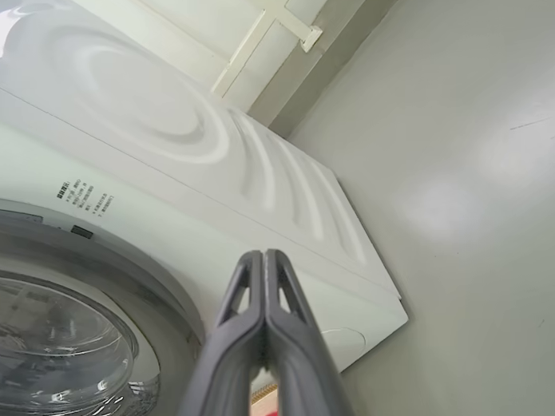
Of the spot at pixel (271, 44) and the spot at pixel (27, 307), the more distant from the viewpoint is the spot at pixel (271, 44).
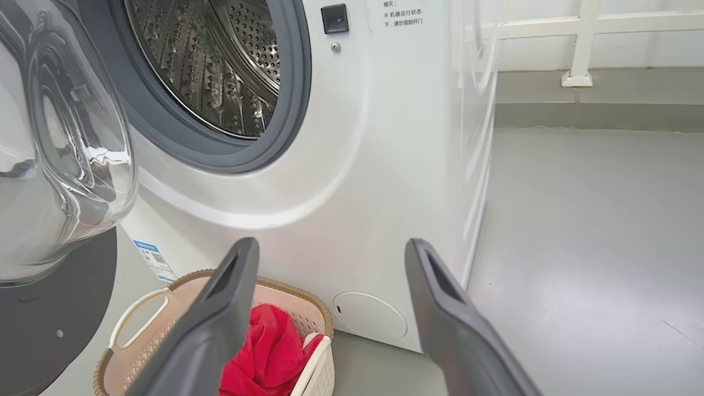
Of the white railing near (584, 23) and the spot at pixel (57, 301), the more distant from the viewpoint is the white railing near (584, 23).
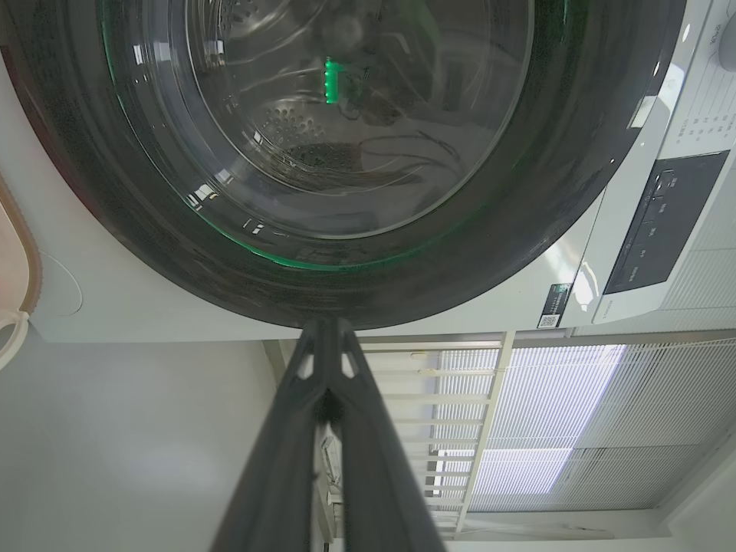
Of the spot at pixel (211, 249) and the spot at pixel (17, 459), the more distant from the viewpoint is the spot at pixel (17, 459).
